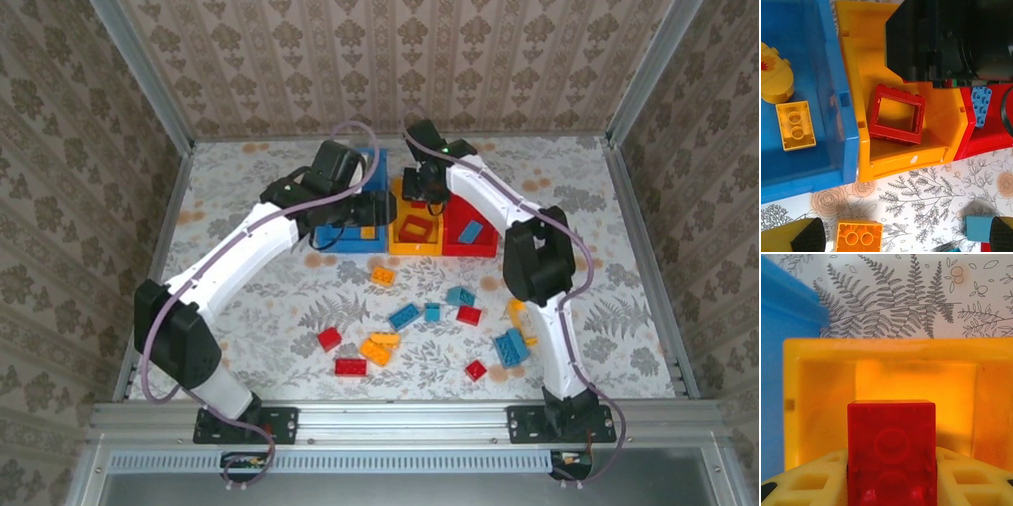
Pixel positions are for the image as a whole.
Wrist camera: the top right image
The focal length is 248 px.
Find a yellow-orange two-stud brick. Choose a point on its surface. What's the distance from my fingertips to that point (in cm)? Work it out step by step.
Where the fingertips would meet: pixel (907, 229), depth ≈ 9.4 cm
Yellow-orange two-stud brick: pixel (795, 124), depth ≈ 25.8 cm
Forward = object depth − fingertip depth = 25.8 − 9.4 = 16.4 cm
Right of the fingertips ≈ -11.3 cm
Down from the fingertips ≈ -4.9 cm
Total distance = √(forward² + right² + down²) = √(16.4² + (-11.3)² + (-4.9)²) = 20.5 cm
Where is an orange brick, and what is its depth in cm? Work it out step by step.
Pixel: (859, 237)
Edges: (836, 237), (882, 238)
Apparent size = √((882 − 836)² + (238 − 237)²) = 46 px
Real size ≈ 4.8 cm
Depth = focal length × real size ÷ apparent size = 248 × 4.8 ÷ 46 = 25.9 cm
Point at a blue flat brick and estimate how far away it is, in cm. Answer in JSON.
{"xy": [980, 105], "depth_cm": 35.2}
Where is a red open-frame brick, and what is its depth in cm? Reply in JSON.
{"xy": [896, 113], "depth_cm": 32.0}
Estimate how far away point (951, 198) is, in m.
0.337
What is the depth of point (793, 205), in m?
0.266
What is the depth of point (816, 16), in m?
0.204
